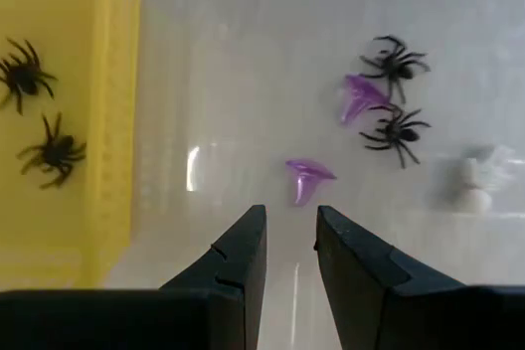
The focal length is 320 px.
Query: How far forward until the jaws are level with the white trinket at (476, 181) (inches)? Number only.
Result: 1.8
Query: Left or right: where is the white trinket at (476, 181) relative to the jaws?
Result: right
